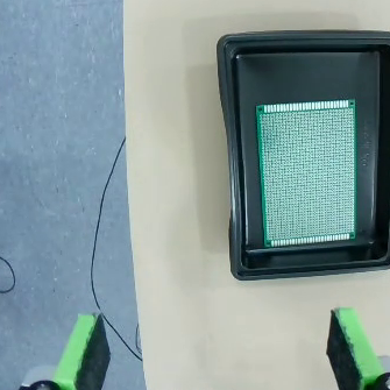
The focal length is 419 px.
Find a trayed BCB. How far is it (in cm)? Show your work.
Position in the image: (308, 172)
Endpoints: (261, 176), (355, 170)
Apparent span = √((355 − 261)² + (176 − 170)²) = 94 px
Actual span ≈ 7.8 cm
Depth = focal length × actual span / apparent span = 419 × 7.8 / 94 = 34.8 cm
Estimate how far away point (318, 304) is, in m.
0.37
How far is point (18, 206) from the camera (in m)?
1.28
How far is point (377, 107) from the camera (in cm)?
31.5
